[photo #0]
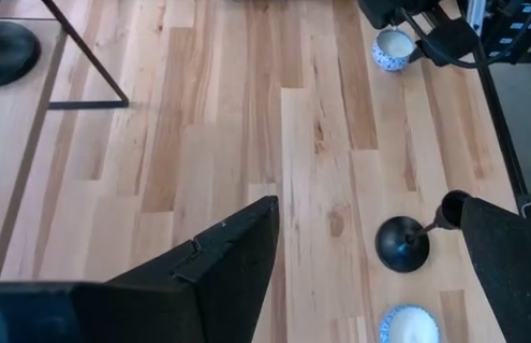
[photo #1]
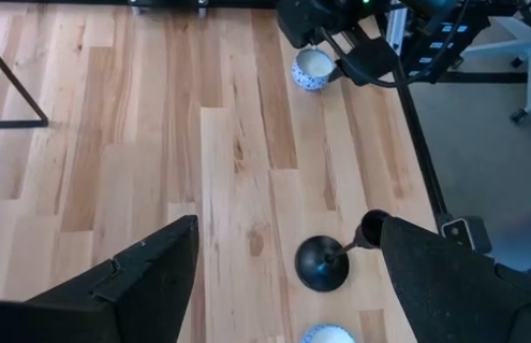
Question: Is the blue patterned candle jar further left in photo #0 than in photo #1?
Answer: no

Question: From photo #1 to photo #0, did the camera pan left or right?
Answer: left

